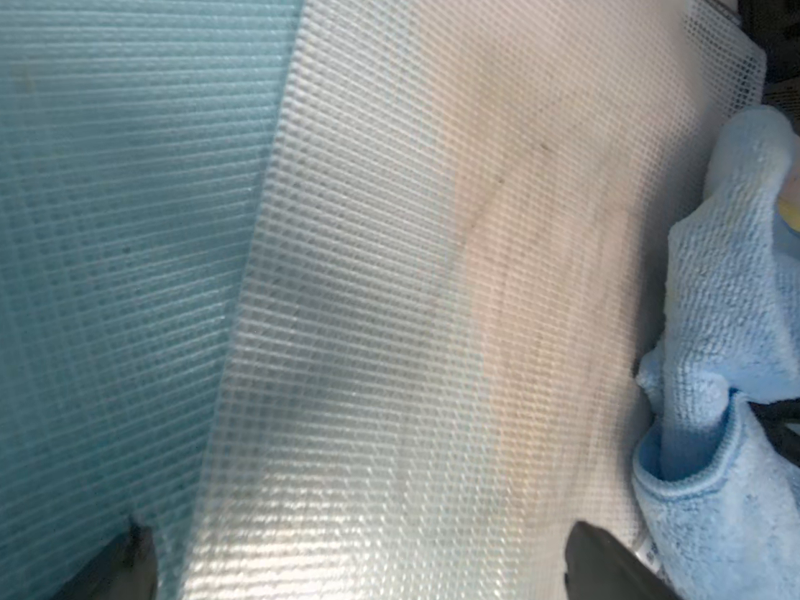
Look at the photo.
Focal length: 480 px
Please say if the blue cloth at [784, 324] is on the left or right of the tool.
Right.
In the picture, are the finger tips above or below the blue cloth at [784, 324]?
Below.
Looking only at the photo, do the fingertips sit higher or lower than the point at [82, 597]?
Higher.
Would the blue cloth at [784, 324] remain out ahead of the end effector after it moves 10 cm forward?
No.
